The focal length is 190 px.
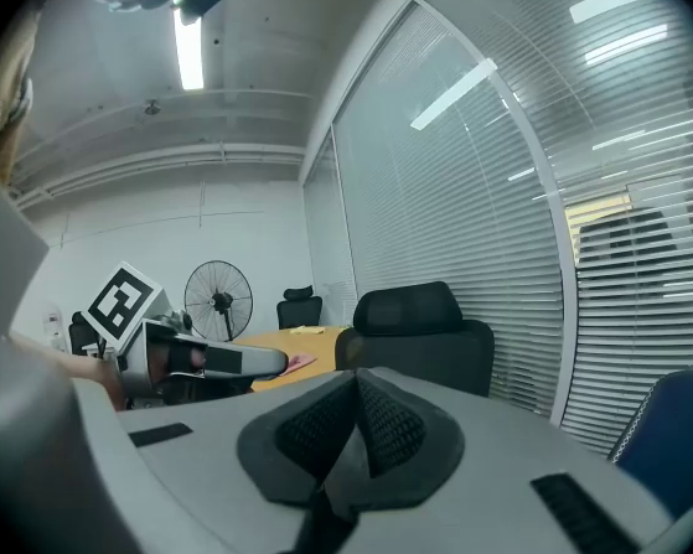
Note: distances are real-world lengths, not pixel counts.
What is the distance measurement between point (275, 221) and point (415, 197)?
197.2 centimetres

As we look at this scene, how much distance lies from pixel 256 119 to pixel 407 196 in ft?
8.278

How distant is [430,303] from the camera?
0.554 meters

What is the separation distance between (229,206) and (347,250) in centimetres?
181.6

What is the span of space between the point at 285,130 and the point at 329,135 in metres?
1.228

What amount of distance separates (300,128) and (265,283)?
2.062 metres

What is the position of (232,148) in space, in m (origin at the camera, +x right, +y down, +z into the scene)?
(-1.277, -1.405, 1.662)

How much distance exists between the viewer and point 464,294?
1.853ft

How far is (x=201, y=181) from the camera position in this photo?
1.970 m

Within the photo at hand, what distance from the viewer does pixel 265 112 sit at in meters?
1.787

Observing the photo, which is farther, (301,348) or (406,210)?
(301,348)

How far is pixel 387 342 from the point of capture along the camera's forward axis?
0.606m

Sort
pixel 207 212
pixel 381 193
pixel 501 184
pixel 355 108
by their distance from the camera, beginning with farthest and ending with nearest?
pixel 207 212 > pixel 355 108 > pixel 381 193 > pixel 501 184

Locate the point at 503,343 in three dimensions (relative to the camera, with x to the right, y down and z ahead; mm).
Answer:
(476, 208, 444)

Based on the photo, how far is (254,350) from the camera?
160 millimetres

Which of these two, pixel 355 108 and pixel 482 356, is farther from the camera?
pixel 355 108

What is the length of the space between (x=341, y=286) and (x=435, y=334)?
98.1 cm

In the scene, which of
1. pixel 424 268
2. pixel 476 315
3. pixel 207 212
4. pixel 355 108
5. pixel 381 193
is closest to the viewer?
pixel 476 315

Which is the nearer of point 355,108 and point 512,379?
point 512,379

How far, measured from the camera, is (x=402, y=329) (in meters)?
0.598

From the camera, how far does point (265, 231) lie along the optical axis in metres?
2.194

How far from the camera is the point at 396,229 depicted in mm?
837

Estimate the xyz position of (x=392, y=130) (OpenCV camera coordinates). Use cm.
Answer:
(20.9, -70.1, 74.2)
